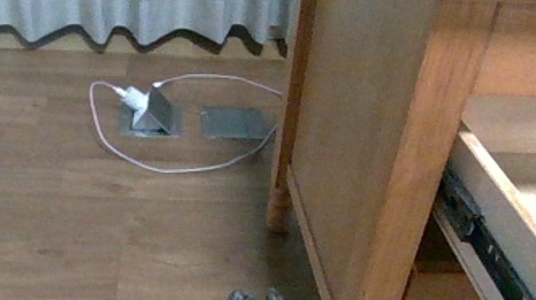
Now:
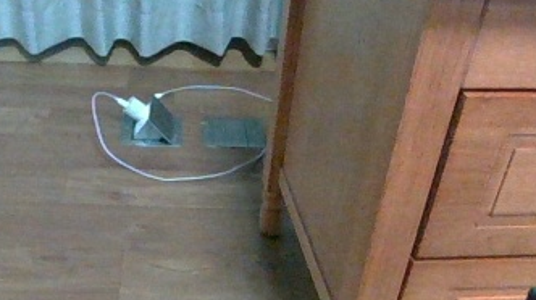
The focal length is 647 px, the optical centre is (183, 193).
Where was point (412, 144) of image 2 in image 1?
[417, 149]
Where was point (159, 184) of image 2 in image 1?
[157, 176]
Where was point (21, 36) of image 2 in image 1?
[18, 22]
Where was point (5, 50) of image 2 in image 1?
[2, 37]
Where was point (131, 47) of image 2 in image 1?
[129, 35]
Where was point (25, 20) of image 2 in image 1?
[21, 6]
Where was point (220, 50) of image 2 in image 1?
[220, 38]
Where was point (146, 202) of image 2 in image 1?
[144, 195]
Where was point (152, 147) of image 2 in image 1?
[151, 138]
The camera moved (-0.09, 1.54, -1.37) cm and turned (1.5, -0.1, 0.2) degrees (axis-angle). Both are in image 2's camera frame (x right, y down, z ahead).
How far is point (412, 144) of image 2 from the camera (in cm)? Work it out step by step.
Match in image 1: (417, 149)
Lens distortion: small
Without the rotation = (417, 149) rotated by (-1.5, 0.1, -0.2) degrees = (418, 165)
Parallax in y = 165 - 144 = 21 px
Pixels from centre = 165 - 193 = -28 px
Depth = (focal length * move down - pixels from centre * move ahead) / parallax = (647 * 1.54 - (-28) * (-1.37)) / 21 = (996.38 - 38.36) / 21 = 958.02 / 21 = 45.6 cm
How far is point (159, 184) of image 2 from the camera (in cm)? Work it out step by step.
Match in image 1: (157, 176)
Lens distortion: small
Without the rotation = (157, 176) rotated by (-1.5, 0.1, -0.2) degrees = (158, 193)
Parallax in y = 193 - 184 = 9 px, too small to triangulate
Depth by eye ~ 110.1 cm
